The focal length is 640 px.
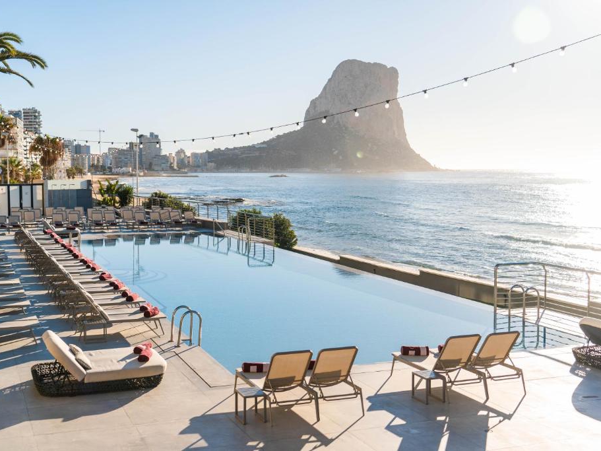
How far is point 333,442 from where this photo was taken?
5.34m

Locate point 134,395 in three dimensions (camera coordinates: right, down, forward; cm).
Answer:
(-168, 171, 641)

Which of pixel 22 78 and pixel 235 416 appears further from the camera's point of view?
pixel 22 78

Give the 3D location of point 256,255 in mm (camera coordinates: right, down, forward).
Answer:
(-1266, 883, 18509)

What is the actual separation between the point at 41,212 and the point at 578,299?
21563 mm

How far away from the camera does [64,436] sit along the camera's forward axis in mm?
5268

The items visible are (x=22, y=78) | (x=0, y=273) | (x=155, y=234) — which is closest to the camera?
(x=0, y=273)

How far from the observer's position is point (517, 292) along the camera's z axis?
429 inches

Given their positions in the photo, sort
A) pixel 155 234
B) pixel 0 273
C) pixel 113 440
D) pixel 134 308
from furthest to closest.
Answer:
pixel 155 234
pixel 0 273
pixel 134 308
pixel 113 440

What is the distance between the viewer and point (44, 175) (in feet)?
168

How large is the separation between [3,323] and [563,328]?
7353 millimetres

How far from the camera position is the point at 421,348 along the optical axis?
7112 mm

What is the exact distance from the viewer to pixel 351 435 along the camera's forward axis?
552 cm

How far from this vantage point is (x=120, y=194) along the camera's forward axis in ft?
106

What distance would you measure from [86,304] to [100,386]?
11.6 ft

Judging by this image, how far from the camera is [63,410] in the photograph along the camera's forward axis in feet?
19.3

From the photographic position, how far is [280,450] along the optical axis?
5.14 metres

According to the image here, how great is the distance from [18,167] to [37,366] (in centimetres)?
5963

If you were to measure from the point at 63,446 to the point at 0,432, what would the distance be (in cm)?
67

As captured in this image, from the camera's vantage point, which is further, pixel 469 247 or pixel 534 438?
pixel 469 247

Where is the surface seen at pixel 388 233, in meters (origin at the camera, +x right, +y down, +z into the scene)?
(8.14, 0.73, 58.87)

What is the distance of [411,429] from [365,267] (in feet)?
34.1

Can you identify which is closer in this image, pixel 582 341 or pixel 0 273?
pixel 582 341
